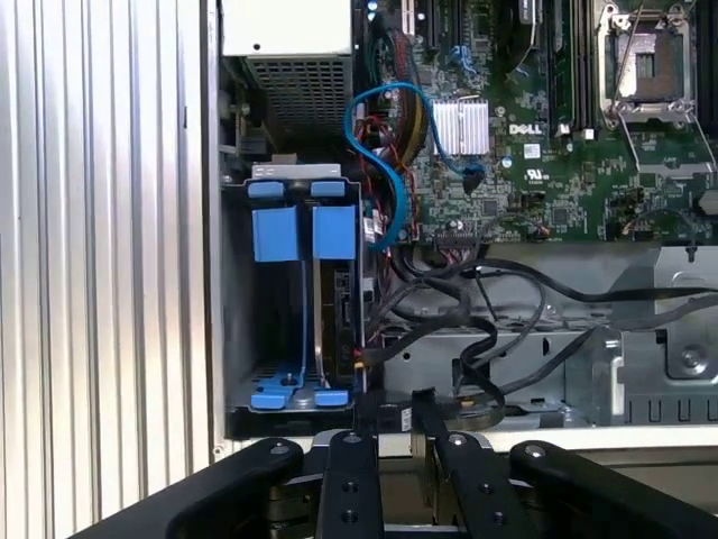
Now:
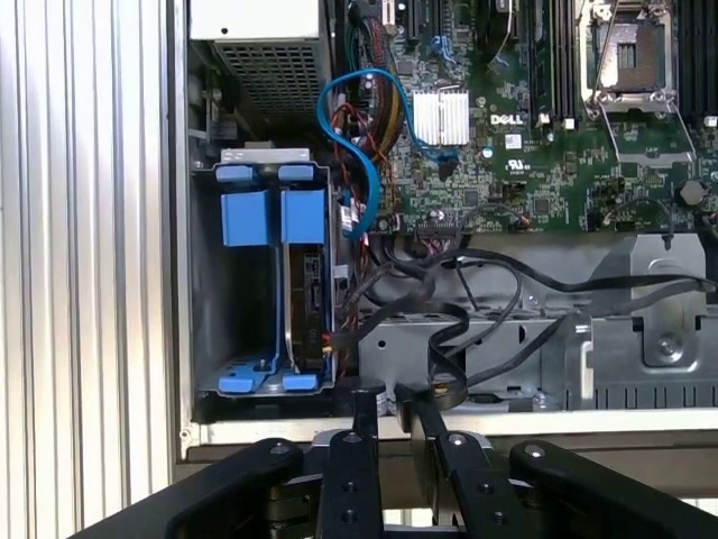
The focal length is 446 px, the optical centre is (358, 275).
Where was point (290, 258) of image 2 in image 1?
[320, 274]
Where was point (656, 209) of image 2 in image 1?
[675, 219]
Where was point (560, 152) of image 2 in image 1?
[578, 161]
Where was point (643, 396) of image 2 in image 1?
[667, 409]
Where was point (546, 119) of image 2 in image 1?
[566, 130]
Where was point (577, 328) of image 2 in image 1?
[607, 343]
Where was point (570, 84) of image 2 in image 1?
[589, 94]
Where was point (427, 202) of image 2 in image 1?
[446, 212]
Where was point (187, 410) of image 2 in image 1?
[220, 427]
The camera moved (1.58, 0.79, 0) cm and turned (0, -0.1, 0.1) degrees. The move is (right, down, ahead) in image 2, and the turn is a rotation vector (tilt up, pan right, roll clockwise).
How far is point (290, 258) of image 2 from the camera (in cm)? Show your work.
Match in image 1: (320, 274)
Lens distortion: small
With the camera's turn undone = (320, 274) rotated by (0, 0.1, -0.1) degrees = (321, 274)
Disparity in x = 321 − 290 = 31 px
Pixels from centre = 321 − 358 = -37 px
Depth = (focal length × move right − pixels from centre × move ahead) / disparity = (446 × 1.58 − (-37) × 0) / 31 = (704.68 − 0) / 31 = 704.68 / 31 = 22.7 cm
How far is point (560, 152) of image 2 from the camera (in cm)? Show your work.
Match in image 1: (578, 161)
Lens distortion: small
With the camera's turn undone = (578, 161) rotated by (0, 0.1, -0.1) degrees = (579, 161)
Disparity in x = 579 − 560 = 19 px
Pixels from centre = 579 − 358 = 221 px
Depth = (focal length × move right − pixels from centre × move ahead) / disparity = (446 × 1.58 − 221 × 0) / 19 = (704.68 − 0) / 19 = 704.68 / 19 = 37.1 cm
